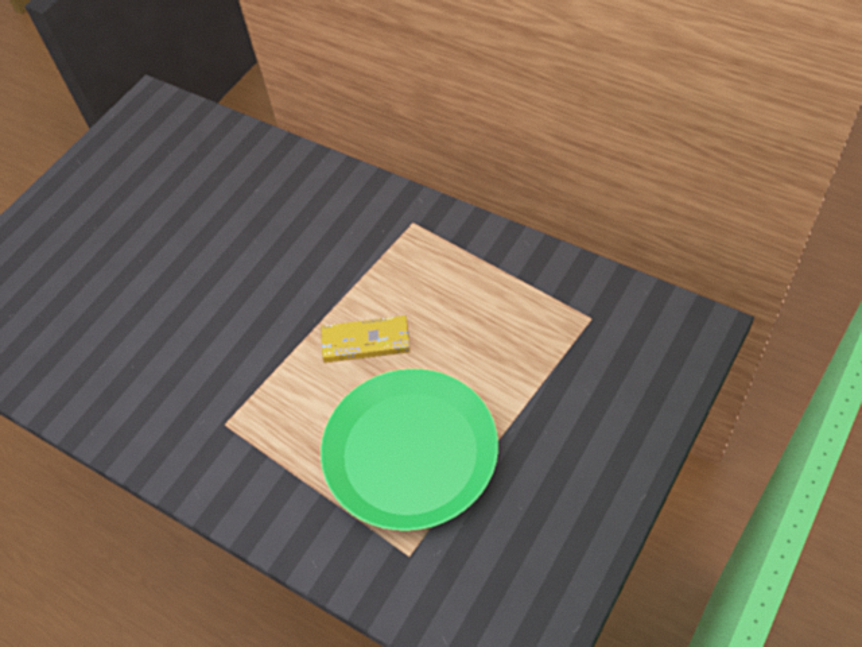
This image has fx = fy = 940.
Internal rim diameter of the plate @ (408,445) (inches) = 7.9
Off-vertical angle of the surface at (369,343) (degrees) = 90
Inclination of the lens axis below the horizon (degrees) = 56
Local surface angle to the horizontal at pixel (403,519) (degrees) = 35
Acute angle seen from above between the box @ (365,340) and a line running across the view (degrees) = 5
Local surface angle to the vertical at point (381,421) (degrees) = 90
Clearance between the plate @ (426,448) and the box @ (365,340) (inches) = 1.4
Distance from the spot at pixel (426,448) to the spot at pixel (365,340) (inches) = 6.5
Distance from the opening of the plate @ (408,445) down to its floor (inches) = 0.7
